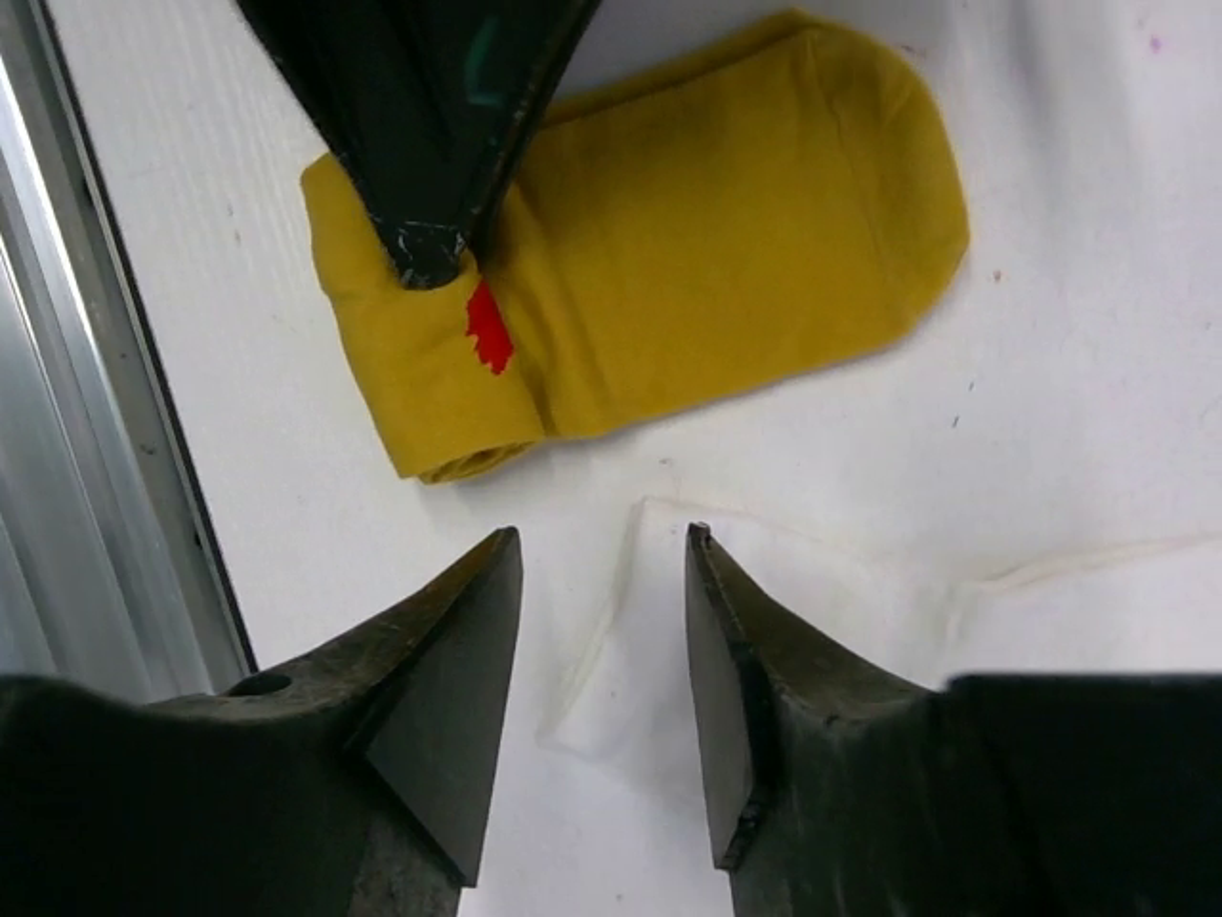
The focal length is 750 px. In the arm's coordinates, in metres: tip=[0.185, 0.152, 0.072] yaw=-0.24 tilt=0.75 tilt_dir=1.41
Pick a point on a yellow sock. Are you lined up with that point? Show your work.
Yellow sock: at (732, 220)
Where the gripper would land, going straight down: (626, 489)
Gap right in the image ≈ 0.028 m
Gap up in the image ≈ 0.073 m
Image right, in the arm's axes = (cos(yaw), sin(yaw)) = (cos(-0.24), sin(-0.24)) = (0.971, -0.238)
Image up, in the arm's axes = (-sin(yaw), cos(yaw)) = (0.238, 0.971)
Move = gap right * image right + gap up * image up = 0.028 * (0.971, -0.238) + 0.073 * (0.238, 0.971) = (0.045, 0.064) m
Goal = tip + move = (0.185, 0.152) + (0.045, 0.064) = (0.230, 0.216) m
Length of the move = sqrt(0.045^2 + 0.064^2) = 0.078 m
Lined up (within 0.02 m)? 0.078 >= 0.02, so no
